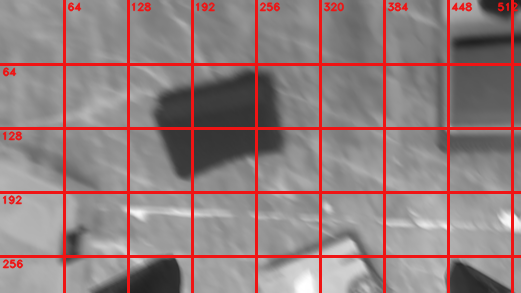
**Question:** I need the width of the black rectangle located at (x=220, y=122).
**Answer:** 5.7 centimetres

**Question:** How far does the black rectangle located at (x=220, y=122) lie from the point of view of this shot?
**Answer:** 33.9 centimetres

